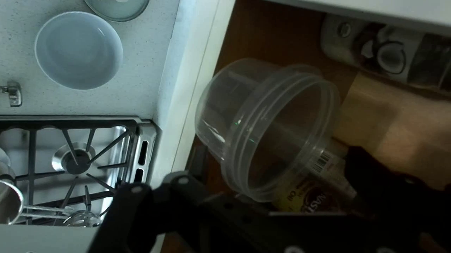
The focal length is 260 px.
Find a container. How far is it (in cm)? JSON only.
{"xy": [268, 104], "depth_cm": 17.8}
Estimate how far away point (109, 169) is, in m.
0.841
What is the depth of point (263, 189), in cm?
22.1
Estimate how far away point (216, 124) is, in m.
0.199
